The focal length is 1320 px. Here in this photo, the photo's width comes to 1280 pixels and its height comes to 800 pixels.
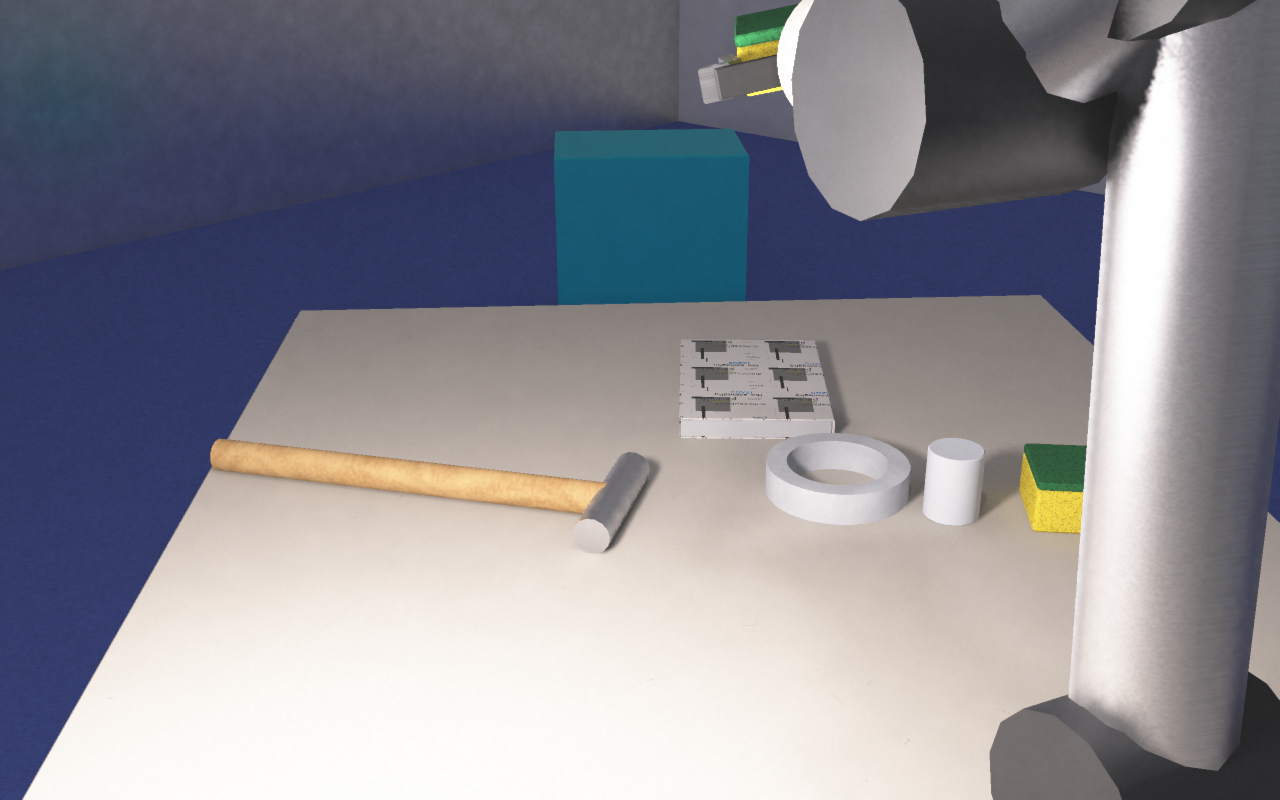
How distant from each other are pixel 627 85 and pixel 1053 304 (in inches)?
93.65

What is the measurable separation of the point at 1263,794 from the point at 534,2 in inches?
176.68

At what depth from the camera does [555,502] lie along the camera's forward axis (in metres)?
0.95

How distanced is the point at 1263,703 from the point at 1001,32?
28.8 centimetres

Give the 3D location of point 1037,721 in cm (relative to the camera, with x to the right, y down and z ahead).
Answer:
(15.7, 12.7, 52.1)

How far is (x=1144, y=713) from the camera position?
493mm

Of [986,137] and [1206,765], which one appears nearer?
[986,137]

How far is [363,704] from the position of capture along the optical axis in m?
0.75

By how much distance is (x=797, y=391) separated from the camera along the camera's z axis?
3.680 feet

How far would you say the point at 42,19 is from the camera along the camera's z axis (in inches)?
135.97

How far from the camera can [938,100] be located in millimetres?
424

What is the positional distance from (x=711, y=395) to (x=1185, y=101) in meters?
0.70

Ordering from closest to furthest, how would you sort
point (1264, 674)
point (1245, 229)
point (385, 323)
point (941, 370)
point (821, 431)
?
point (1245, 229), point (1264, 674), point (821, 431), point (941, 370), point (385, 323)

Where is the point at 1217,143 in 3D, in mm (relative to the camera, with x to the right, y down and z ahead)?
(186, -83, 424)

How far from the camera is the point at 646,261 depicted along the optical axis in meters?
2.98

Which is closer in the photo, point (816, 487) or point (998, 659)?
point (998, 659)

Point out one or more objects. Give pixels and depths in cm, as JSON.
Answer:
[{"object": "book", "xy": [752, 389], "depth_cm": 112.6}]

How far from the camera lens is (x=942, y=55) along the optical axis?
0.42m
